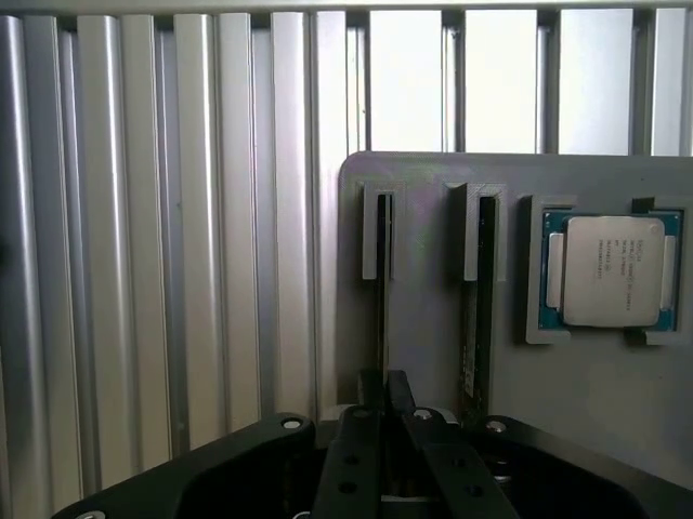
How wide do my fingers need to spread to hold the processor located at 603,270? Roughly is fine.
5 centimetres

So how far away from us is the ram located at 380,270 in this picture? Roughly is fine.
16 centimetres

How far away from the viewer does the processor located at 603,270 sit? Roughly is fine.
16 centimetres

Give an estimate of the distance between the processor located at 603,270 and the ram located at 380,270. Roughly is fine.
8 centimetres

